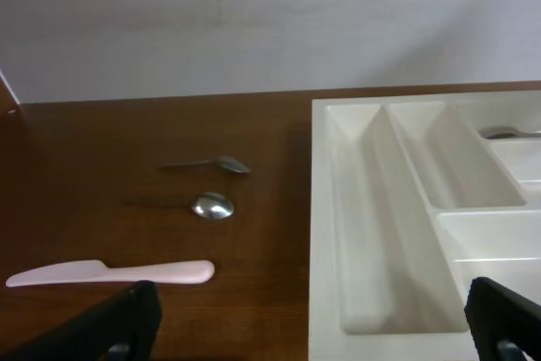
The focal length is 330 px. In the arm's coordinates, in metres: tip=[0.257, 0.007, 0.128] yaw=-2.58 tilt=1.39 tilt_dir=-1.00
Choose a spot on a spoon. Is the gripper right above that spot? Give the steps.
Spoon: at (226, 161)
Going straight down, the gripper lands: below the image
Error right in the image: about -0.115 m
Error up in the image: about 0.274 m
Image right, in the arm's axes = (cos(yaw), sin(yaw)) = (cos(-2.58), sin(-2.58)) = (-0.846, -0.533)
Image up, in the arm's axes = (-sin(yaw), cos(yaw)) = (0.533, -0.846)
Move = error right * image right + error up * image up = -0.115 * (-0.846, -0.533) + 0.274 * (0.533, -0.846) = (0.243, -0.171) m
New position = tip + move = (0.257, 0.007) + (0.243, -0.171) = (0.500, -0.164) m
Distance to move = sqrt(0.243^2 + (-0.171)^2) = 0.297 m
Lined up (within 0.02 m)? 0.297 >= 0.02, so no
